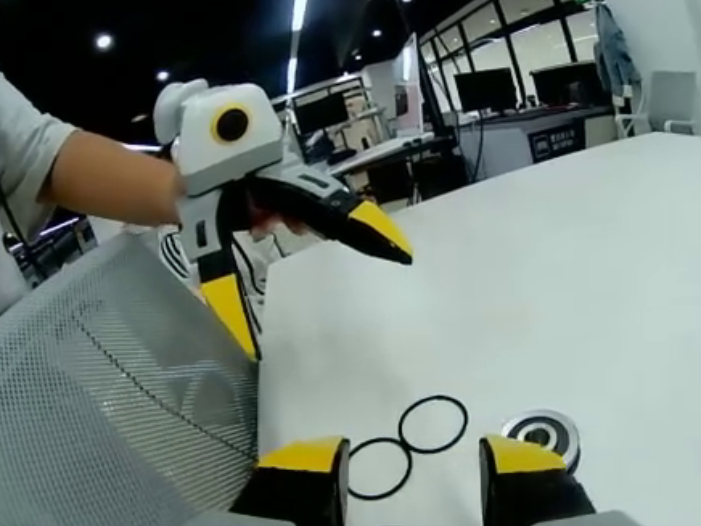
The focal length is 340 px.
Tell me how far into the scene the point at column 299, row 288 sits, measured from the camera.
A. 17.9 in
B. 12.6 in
A.
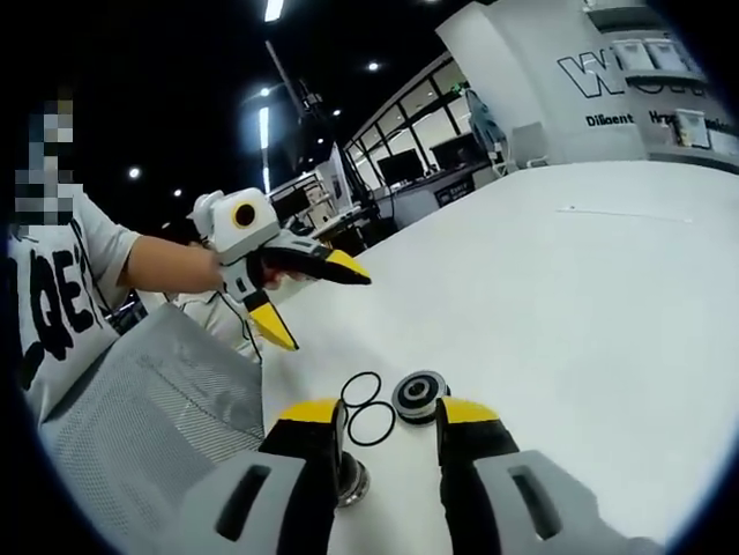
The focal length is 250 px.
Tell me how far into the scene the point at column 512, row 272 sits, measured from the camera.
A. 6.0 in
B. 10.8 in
B.
